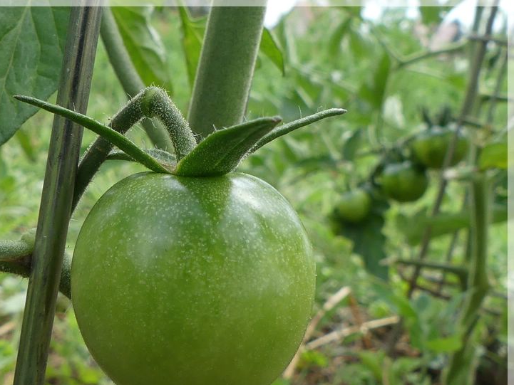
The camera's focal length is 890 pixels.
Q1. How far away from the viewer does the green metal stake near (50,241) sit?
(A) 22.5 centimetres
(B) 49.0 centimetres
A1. (A) 22.5 centimetres

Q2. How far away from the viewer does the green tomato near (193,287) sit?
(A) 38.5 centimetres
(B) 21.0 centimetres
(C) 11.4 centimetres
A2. (B) 21.0 centimetres

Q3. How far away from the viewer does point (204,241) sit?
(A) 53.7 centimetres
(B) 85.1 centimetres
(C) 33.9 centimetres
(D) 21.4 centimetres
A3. (D) 21.4 centimetres

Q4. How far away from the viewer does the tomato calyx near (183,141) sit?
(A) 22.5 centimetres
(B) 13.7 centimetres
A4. (A) 22.5 centimetres

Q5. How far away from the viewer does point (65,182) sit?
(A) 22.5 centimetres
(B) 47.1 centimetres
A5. (A) 22.5 centimetres

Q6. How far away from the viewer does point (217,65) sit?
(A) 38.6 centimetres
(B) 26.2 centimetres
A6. (B) 26.2 centimetres

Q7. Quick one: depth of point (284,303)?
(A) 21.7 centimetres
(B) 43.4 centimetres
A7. (A) 21.7 centimetres

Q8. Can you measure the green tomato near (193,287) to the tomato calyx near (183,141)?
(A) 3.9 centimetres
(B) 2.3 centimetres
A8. (A) 3.9 centimetres

